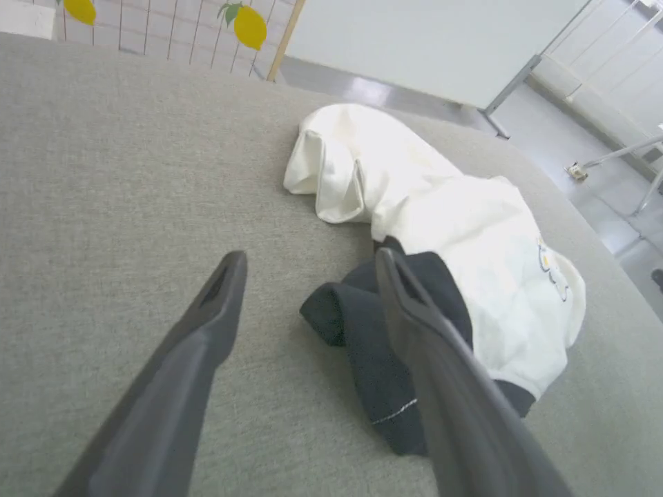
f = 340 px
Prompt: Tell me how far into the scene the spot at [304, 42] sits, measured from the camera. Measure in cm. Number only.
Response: 103

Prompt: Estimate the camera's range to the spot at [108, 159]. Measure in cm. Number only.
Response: 19

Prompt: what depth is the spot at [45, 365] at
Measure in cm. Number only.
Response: 12

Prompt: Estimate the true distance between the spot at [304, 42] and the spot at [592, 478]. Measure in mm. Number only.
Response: 1151

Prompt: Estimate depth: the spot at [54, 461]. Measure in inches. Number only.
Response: 4

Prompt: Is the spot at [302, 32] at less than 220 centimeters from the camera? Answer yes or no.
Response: Yes.

